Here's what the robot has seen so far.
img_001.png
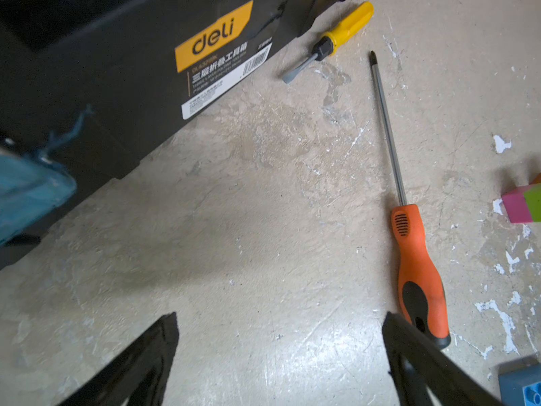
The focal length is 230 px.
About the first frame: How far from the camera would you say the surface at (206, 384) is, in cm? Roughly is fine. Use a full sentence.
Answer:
The surface at (206, 384) appears at a camera distance of 16 cm.
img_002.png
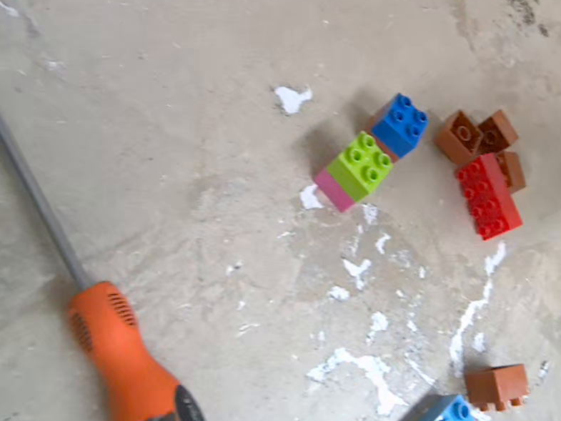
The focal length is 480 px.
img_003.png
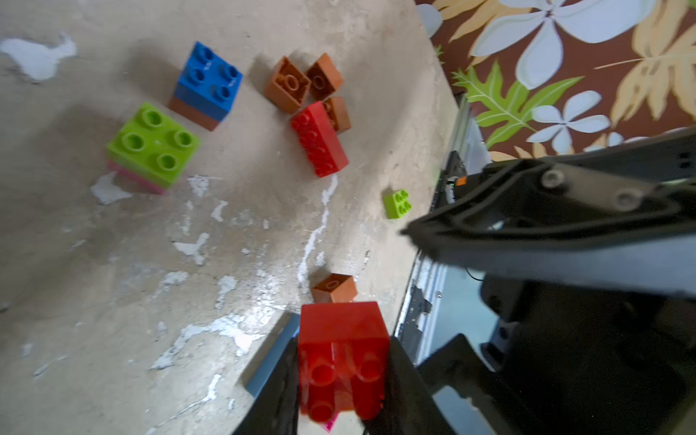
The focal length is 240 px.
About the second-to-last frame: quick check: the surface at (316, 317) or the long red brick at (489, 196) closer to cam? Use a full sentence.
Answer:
The nearer to the camera, of the surface at (316, 317) and the long red brick at (489, 196), is the surface at (316, 317).
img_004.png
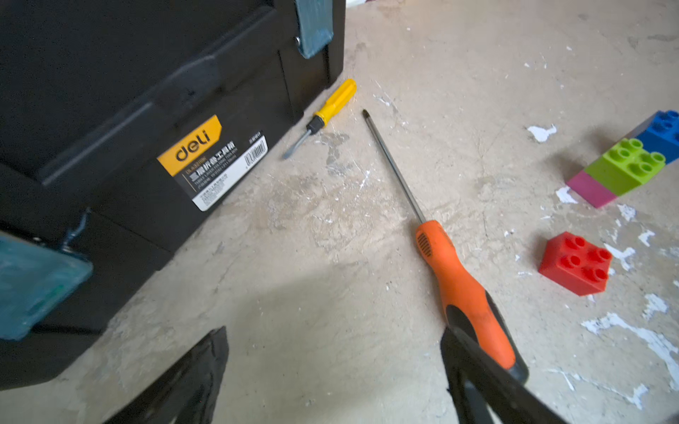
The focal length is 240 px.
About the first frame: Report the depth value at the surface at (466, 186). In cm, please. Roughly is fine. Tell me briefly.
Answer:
The surface at (466, 186) sits 23 cm from the camera.
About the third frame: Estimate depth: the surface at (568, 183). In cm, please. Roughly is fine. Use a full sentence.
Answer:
From the look of it, the surface at (568, 183) is 9 cm from the camera.
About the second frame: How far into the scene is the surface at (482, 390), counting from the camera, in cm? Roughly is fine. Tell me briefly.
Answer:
The depth of the surface at (482, 390) is 32 cm.
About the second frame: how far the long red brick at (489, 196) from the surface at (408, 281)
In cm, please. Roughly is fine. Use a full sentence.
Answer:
Taking depth into account, the long red brick at (489, 196) and the surface at (408, 281) are 10 cm apart.
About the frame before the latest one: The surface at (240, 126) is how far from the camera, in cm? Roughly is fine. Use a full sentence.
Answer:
Seen from the camera, the surface at (240, 126) lies at a depth of 21 cm.
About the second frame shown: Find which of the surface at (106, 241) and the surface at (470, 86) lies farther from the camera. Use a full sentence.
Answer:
Depth comparison of the surface at (106, 241) and the surface at (470, 86): the farther is the surface at (470, 86).
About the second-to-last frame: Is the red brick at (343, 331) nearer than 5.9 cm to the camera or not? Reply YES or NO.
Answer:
NO
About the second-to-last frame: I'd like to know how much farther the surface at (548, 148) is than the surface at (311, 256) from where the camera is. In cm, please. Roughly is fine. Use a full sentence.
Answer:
Along the optical axis, the surface at (548, 148) is offset behind the surface at (311, 256) by 39 cm.
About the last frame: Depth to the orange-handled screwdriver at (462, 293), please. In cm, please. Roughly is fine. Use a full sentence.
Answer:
Looking through the camera, the orange-handled screwdriver at (462, 293) is about 16 cm away.
